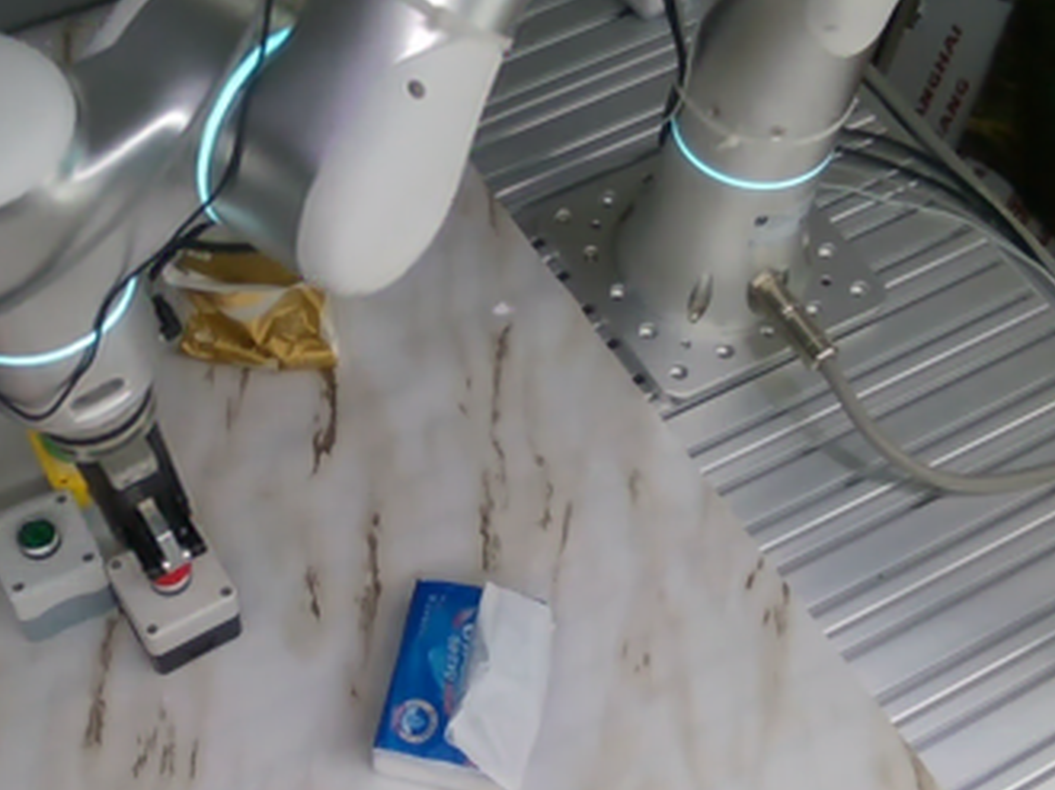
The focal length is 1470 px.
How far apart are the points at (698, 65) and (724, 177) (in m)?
0.087
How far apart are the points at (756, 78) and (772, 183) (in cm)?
10.2
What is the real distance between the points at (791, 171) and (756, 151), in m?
0.038
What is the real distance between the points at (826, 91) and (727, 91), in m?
0.067
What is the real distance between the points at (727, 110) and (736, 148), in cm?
3.3
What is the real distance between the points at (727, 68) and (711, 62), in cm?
1.6
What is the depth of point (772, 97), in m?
1.015
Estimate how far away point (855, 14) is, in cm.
94.6
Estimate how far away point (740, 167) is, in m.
1.078
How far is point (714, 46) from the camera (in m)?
1.021
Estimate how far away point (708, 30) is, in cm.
102.6
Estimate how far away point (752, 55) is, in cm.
99.6
